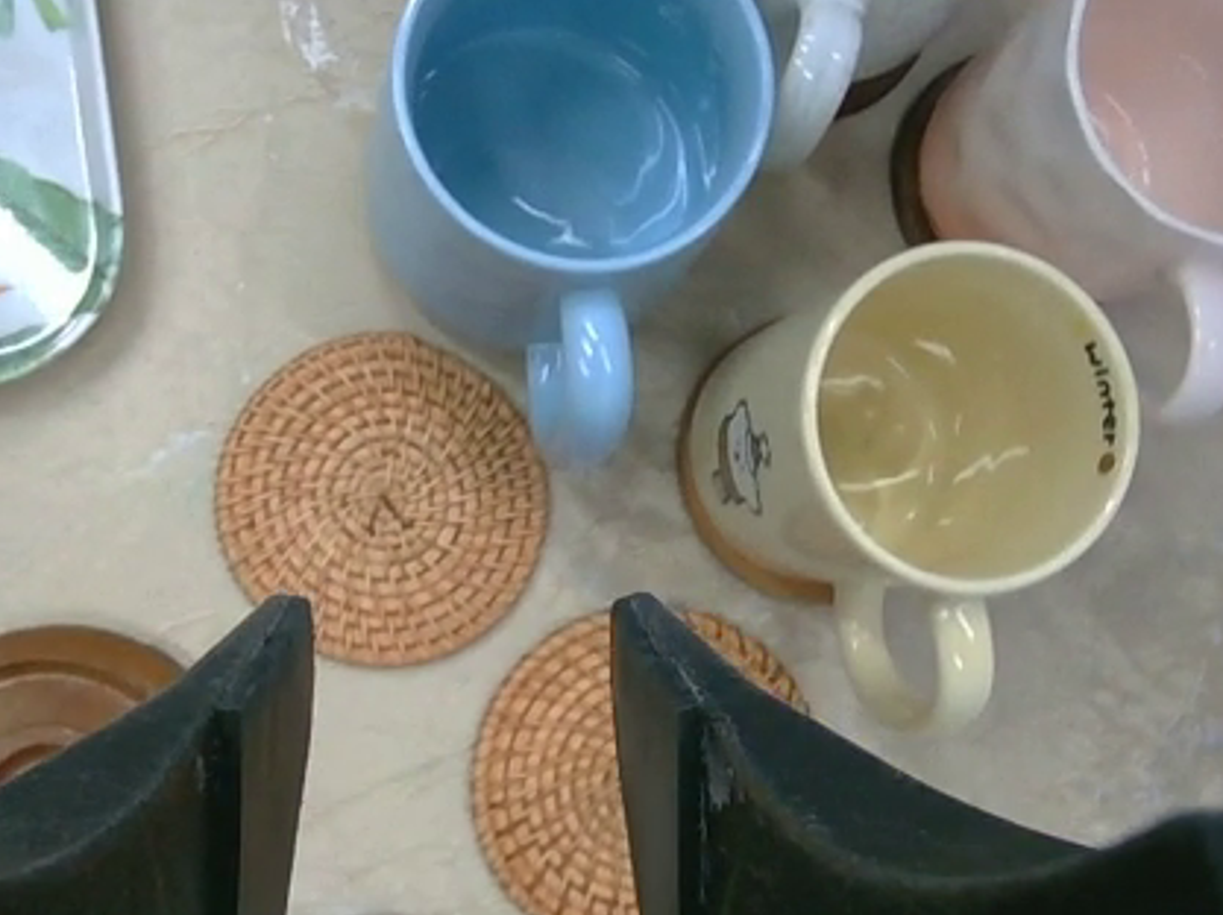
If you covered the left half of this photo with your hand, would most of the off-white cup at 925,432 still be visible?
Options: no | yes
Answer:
yes
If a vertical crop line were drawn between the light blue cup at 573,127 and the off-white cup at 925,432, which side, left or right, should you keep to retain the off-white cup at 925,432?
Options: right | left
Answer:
right
